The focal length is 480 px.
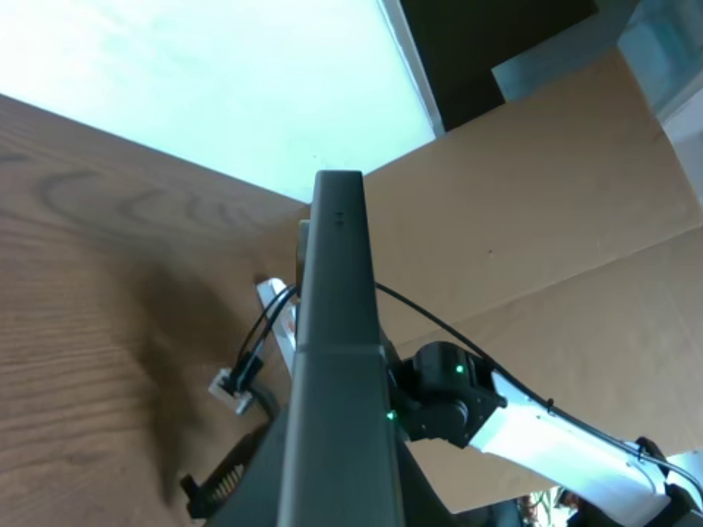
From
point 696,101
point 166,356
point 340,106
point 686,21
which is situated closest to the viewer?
point 166,356

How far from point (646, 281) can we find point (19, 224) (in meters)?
1.04

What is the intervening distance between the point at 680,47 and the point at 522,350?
2.65 meters

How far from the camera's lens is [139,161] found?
615 mm

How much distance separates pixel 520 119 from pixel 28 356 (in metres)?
0.98

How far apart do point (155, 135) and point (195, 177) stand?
116 mm

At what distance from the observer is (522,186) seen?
1026mm

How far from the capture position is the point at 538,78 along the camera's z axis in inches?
40.19

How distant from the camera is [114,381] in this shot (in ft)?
1.44

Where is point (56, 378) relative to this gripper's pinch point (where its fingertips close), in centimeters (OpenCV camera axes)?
(-24.0, 6.0, 28.9)

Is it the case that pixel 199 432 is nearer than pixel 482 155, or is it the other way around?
pixel 199 432

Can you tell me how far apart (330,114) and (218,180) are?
220 millimetres

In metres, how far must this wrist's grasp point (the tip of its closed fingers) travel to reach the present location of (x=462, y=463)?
0.96

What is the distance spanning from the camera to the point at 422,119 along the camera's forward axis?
3.139ft

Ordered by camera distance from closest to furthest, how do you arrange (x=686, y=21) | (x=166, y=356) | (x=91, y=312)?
(x=91, y=312)
(x=166, y=356)
(x=686, y=21)

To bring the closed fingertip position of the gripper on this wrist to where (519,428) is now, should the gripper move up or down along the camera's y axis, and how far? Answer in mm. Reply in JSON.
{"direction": "down", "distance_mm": 100}

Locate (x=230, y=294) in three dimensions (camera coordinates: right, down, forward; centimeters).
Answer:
(-17.6, 4.6, 69.4)

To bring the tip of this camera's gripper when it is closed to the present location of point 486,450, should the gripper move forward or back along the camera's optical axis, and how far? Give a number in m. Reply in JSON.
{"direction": "forward", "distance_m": 0.295}

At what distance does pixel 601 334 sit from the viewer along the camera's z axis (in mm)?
983

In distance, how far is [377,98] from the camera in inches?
31.29

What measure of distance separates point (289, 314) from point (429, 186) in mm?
506

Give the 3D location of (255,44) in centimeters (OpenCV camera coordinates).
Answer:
(-10.9, -24.8, 53.6)

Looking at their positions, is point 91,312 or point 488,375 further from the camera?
point 91,312

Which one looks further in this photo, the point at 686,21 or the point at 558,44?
the point at 686,21

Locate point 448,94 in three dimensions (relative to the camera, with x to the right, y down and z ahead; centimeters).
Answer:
(21.3, -37.0, 104.2)

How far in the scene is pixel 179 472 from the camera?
465mm

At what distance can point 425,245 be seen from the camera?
1092 millimetres
